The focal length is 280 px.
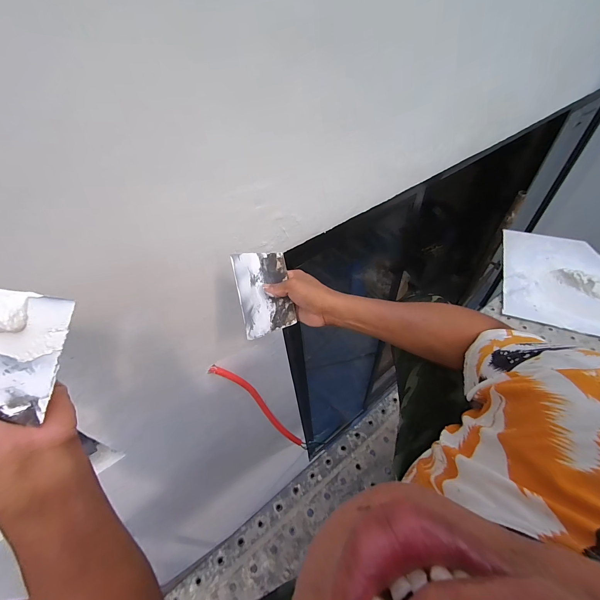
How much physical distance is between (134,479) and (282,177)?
0.997 meters

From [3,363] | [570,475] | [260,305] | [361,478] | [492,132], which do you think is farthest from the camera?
[492,132]

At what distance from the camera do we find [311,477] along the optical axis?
2.323 ft

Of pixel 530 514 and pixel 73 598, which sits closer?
pixel 530 514

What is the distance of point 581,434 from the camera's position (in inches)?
6.36

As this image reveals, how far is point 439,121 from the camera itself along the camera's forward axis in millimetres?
801

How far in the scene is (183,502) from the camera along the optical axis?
3.574 ft

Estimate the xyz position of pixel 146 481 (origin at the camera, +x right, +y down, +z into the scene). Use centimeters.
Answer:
(-51.0, 60.2, 94.2)

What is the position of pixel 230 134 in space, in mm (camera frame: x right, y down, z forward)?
(-138, -328, 564)

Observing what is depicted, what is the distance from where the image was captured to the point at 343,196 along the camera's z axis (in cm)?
74.4

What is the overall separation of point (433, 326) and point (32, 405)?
435mm

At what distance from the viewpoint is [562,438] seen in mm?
167

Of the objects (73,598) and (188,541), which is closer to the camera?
(73,598)

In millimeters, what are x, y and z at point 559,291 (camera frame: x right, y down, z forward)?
(953, -32, 1043)

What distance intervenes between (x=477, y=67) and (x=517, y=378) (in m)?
0.911

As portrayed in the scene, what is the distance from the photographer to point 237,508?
1296mm

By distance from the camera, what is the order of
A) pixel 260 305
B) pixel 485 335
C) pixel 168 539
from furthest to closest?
1. pixel 168 539
2. pixel 260 305
3. pixel 485 335

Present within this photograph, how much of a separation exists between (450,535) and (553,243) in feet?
5.087

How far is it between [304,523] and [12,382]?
667mm

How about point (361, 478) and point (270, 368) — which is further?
point (270, 368)

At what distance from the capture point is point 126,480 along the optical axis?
2.847ft

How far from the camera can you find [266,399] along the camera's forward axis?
1080 mm

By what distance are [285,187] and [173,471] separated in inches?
40.64
